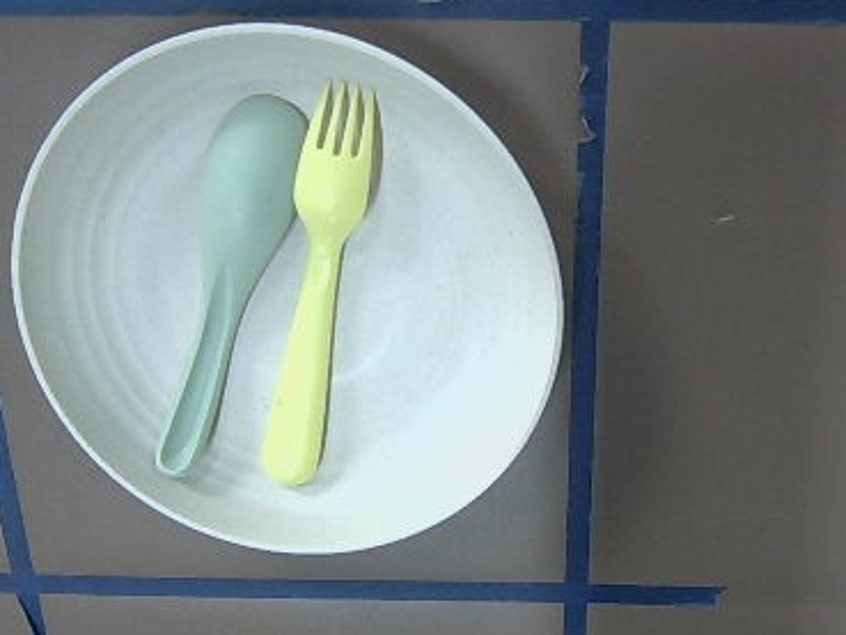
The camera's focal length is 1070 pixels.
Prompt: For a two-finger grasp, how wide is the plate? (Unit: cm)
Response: approx. 19.6 cm

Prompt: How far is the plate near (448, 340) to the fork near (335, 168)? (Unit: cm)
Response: approx. 7.8 cm

